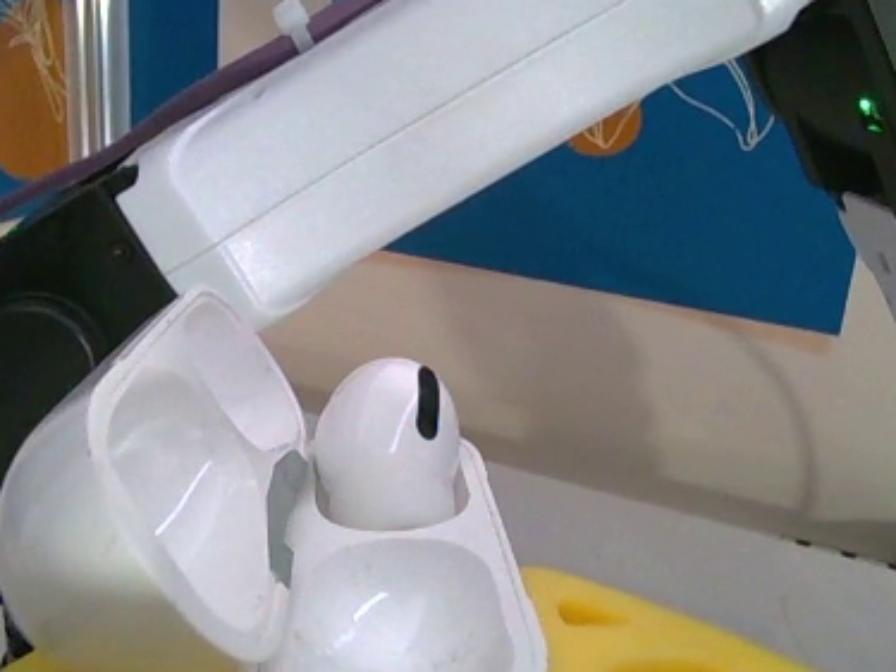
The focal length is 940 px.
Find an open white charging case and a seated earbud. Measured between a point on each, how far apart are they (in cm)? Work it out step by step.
Open white charging case: at (402, 656), depth: about 6.4 cm
Seated earbud: at (388, 441), depth: about 8.4 cm
Gap across the image: about 1.1 cm
Depth gap = 8.4 - 6.4 = 2.0 cm
Total distance = sqrt(gap across the image^2 + depth gap^2) = sqrt(1.1^2 + 2.0^2) = 2.3 cm
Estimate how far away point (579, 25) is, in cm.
23.1
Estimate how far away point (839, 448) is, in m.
0.682
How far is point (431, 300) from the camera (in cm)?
79.5
